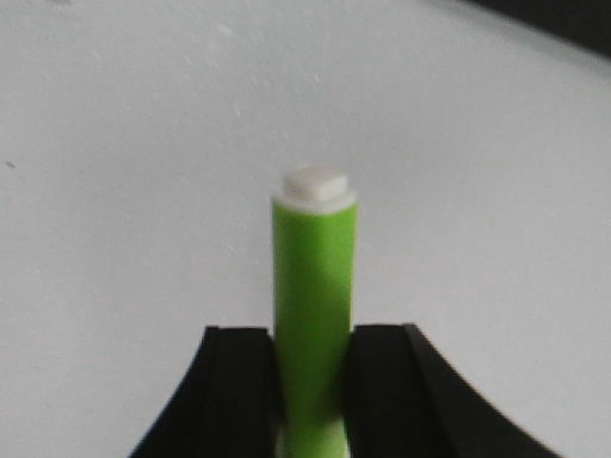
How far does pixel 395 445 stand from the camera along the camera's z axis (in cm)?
8.5

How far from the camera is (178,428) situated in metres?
0.086

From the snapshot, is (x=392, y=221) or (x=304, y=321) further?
(x=392, y=221)

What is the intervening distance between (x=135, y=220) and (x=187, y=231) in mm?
22

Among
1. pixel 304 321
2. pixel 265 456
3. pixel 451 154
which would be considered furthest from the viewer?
pixel 451 154

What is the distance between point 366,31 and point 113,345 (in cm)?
16.3

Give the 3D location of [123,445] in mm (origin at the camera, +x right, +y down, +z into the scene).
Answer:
(-73, 87, 240)

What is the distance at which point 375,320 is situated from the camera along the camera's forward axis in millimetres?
237

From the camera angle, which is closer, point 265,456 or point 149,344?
point 265,456

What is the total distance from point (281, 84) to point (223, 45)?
2.8 centimetres

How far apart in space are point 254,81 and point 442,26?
7.8 cm

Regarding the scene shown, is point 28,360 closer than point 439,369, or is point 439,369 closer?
point 439,369

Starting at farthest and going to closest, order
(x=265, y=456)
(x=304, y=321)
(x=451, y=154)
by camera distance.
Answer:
(x=451, y=154) > (x=304, y=321) > (x=265, y=456)

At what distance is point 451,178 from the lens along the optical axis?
23.6 cm

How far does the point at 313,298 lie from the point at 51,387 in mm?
180

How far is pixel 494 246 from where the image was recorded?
0.236m

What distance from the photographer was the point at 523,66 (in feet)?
0.770

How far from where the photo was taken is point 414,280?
0.237 m

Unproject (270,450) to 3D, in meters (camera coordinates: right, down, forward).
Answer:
(-0.005, 0.033, 0.089)

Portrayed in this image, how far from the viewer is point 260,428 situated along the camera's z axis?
87 millimetres

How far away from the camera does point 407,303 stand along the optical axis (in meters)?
0.237

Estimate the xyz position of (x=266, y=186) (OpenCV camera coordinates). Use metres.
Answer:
(-0.016, -0.017, 0.239)

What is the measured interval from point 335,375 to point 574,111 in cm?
17.6
